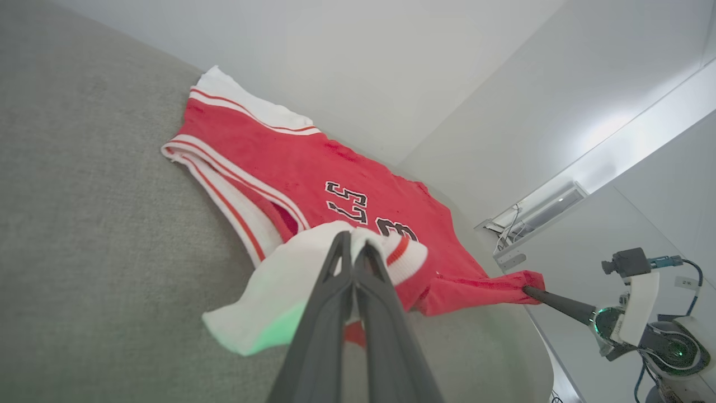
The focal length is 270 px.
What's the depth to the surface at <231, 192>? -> 21.1 centimeters
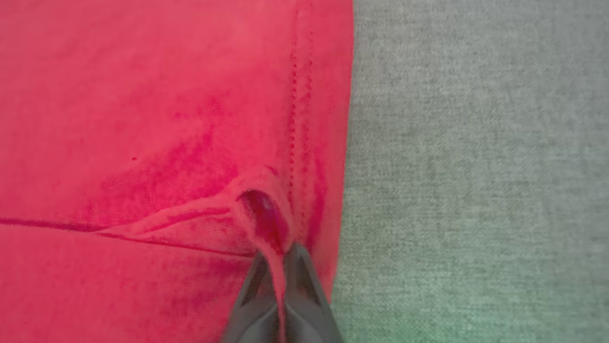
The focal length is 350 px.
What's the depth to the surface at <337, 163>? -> 10.9 centimeters
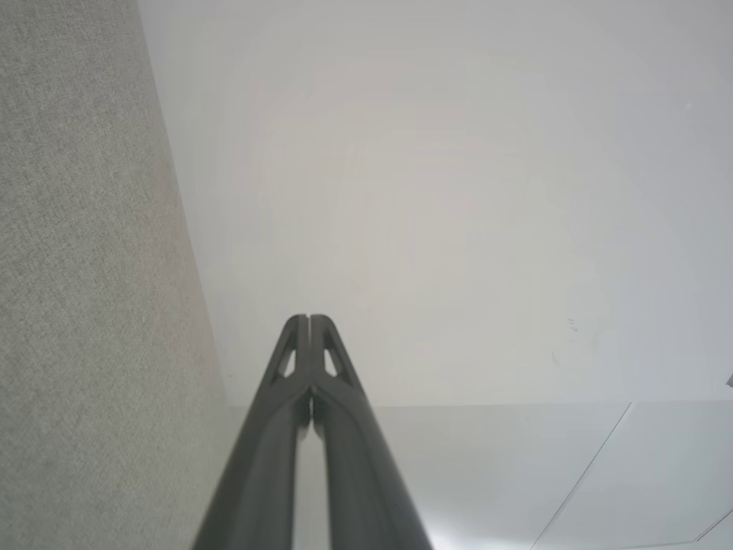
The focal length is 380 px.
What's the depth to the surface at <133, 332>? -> 24.2 centimeters
